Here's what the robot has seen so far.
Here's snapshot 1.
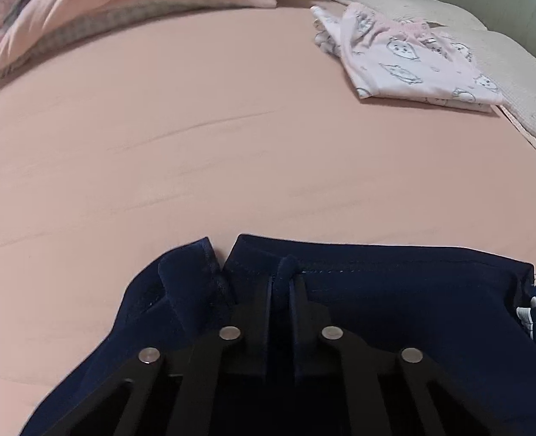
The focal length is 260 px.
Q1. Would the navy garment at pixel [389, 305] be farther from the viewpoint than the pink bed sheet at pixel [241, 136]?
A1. nope

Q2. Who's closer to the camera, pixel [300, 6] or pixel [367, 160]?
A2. Going with pixel [367, 160].

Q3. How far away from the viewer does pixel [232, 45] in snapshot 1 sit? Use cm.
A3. About 27.4 cm.

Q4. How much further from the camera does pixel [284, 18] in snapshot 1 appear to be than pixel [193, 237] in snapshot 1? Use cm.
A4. Estimated 21.5 cm.

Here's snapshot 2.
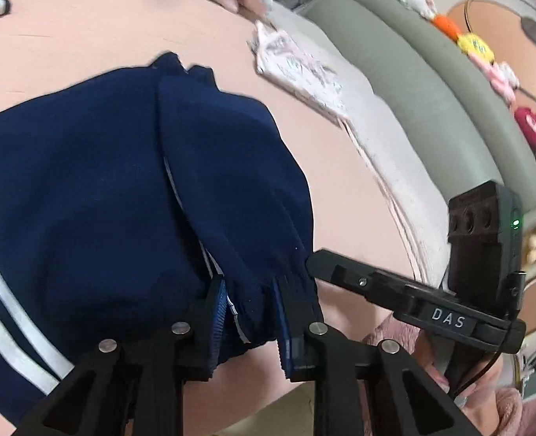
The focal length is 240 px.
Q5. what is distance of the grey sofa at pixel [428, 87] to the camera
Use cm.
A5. Estimated at 64.2 cm.

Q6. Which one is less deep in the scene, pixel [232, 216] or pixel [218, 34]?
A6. Looks like pixel [232, 216].

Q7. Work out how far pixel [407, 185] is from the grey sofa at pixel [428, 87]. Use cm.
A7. I get 50.2 cm.

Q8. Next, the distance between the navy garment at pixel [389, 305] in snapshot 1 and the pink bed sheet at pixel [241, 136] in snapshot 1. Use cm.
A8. 14.4 cm or so.

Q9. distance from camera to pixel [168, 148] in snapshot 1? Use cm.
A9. Around 17.1 cm.

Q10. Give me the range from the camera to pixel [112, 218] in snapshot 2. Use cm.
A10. I'd estimate 11.3 cm.

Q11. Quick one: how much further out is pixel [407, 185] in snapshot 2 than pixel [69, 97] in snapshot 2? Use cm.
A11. Just about 37.4 cm.

